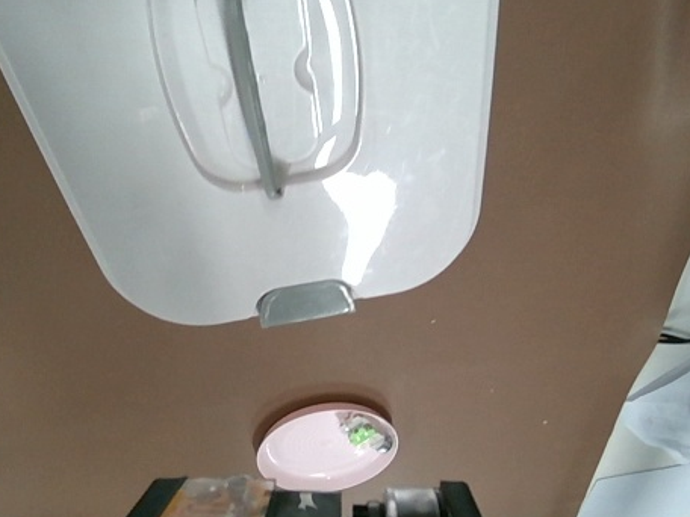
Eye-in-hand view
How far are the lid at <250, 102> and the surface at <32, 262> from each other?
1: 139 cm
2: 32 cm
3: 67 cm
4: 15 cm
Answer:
2
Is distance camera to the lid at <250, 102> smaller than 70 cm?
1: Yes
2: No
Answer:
1
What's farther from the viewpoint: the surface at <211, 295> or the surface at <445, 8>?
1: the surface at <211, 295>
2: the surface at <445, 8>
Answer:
1
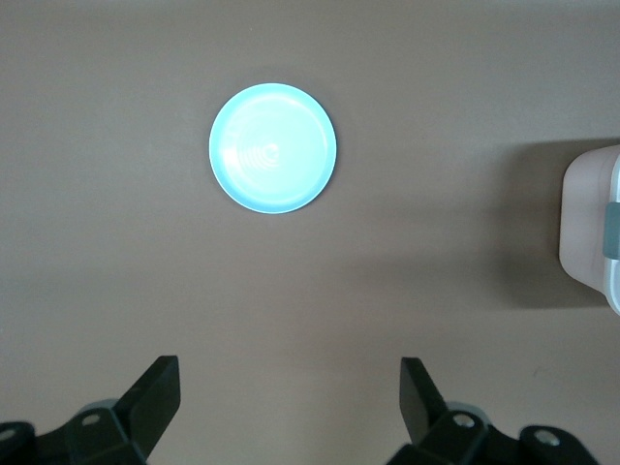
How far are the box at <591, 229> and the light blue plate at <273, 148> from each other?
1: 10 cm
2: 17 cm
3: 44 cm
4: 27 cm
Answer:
3
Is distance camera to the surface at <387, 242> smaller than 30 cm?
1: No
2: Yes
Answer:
1
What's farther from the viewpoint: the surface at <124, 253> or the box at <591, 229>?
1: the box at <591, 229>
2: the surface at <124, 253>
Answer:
2
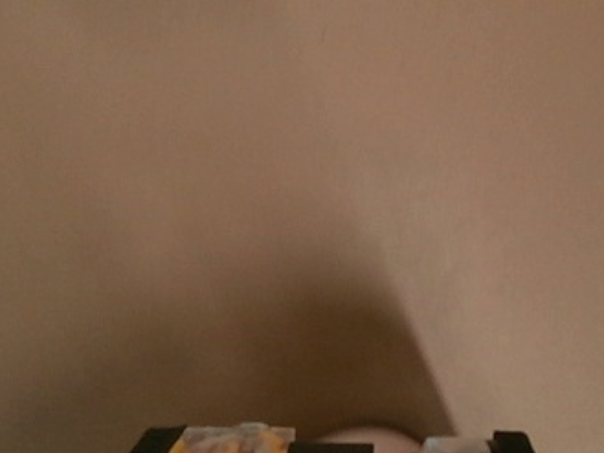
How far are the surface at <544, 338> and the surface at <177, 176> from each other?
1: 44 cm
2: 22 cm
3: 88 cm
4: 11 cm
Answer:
2
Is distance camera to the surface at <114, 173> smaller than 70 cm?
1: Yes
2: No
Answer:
1
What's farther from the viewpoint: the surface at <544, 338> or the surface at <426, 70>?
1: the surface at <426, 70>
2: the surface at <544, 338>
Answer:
2
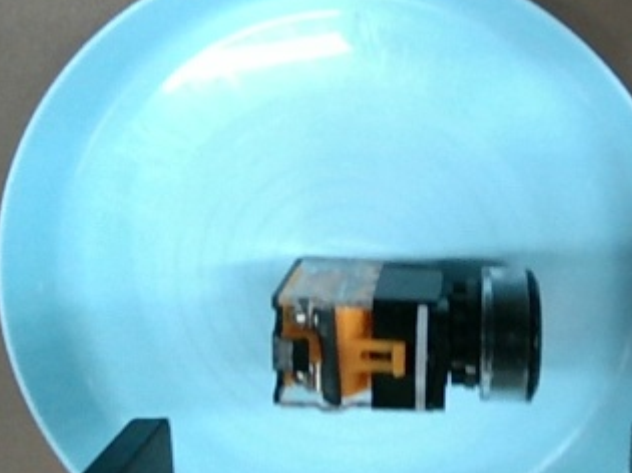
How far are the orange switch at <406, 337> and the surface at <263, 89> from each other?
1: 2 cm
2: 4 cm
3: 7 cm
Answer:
3
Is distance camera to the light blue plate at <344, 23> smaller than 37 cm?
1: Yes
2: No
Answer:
1
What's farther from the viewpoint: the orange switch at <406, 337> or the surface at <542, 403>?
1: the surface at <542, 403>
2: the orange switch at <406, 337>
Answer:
1
